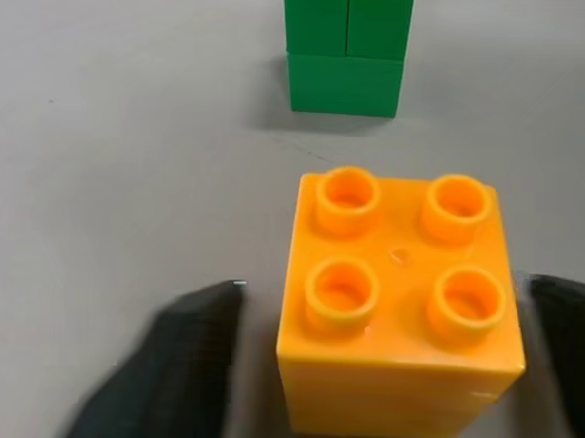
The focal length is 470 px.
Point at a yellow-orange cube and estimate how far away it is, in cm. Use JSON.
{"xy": [399, 342], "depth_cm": 6.6}
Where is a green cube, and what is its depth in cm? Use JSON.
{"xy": [330, 85], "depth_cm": 13.5}
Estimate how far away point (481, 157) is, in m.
0.134
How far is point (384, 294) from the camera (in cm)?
7.1
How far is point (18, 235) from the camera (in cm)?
11.4
